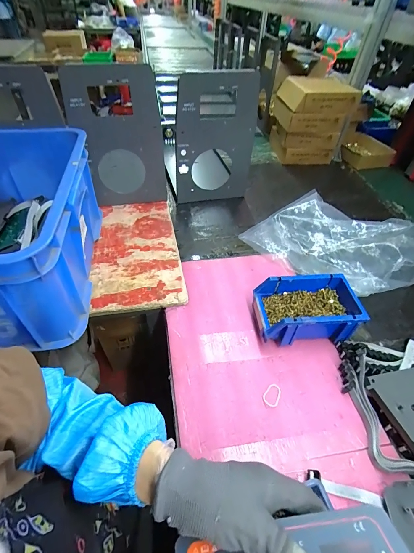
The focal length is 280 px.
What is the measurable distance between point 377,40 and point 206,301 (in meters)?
0.932

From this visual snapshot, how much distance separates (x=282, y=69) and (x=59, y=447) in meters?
2.447

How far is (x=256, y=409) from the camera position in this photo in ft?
1.336

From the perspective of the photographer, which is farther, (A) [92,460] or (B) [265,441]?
(B) [265,441]

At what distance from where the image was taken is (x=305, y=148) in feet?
3.237

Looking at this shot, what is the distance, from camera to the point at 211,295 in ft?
1.814

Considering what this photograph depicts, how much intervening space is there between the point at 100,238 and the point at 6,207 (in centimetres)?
23.7

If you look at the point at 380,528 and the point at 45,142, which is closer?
the point at 380,528

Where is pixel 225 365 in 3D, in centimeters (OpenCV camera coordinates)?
(3.0, 14.3, 45.0)

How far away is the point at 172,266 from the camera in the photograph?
589mm

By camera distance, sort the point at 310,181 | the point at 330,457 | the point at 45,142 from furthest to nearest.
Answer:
the point at 310,181 → the point at 45,142 → the point at 330,457

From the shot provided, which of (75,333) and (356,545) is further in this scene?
(75,333)

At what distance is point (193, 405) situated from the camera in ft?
1.336

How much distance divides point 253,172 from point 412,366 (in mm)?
734

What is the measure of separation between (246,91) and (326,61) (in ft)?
4.446

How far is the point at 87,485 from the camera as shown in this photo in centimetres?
25.5

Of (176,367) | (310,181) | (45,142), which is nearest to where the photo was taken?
(176,367)

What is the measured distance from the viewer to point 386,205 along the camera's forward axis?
842mm

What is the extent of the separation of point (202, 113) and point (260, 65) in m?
0.888

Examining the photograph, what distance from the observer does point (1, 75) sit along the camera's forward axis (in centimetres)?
50.6

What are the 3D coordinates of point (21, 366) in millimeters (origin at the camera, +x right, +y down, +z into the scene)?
(-188, 91, 277)

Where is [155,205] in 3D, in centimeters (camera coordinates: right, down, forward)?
(-14.0, -19.2, 75.0)

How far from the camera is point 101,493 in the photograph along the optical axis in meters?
0.258
